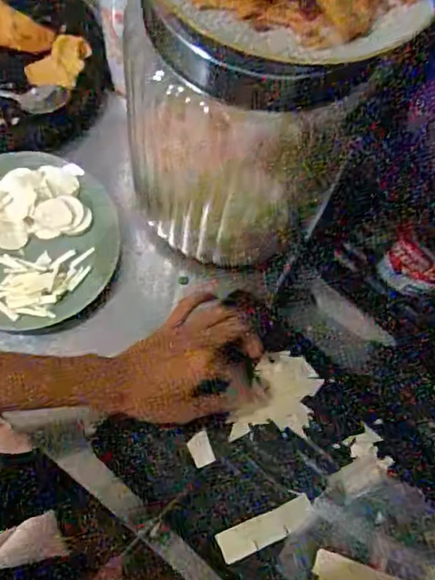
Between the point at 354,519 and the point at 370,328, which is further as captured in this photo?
the point at 370,328

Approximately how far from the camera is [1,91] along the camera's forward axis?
0.68 metres

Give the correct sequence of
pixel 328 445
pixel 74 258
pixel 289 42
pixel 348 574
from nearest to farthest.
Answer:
pixel 289 42
pixel 348 574
pixel 328 445
pixel 74 258

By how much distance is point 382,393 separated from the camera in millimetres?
558

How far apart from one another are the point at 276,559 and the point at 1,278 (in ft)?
1.30

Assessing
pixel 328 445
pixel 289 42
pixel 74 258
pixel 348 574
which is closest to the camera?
pixel 289 42

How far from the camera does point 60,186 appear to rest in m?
0.62

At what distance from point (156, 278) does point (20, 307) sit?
0.15 meters

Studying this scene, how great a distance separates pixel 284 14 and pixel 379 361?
344mm

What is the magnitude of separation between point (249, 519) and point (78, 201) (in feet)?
1.25

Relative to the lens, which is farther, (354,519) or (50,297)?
(50,297)

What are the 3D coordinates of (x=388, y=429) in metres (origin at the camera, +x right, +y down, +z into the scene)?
(0.172, 0.140, 0.548)

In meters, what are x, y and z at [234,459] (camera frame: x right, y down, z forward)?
(0.016, 0.166, 0.525)

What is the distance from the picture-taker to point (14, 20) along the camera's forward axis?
0.70 metres

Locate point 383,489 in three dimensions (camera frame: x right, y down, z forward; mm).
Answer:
(159, 192, 519)

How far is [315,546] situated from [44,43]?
65.8 centimetres

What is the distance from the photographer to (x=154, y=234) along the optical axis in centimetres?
62.2

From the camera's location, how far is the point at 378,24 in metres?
0.36

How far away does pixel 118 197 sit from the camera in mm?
623

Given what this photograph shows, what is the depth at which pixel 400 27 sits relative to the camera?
36.3cm

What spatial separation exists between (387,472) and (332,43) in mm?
384

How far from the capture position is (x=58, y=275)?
592mm

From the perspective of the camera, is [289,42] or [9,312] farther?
[9,312]
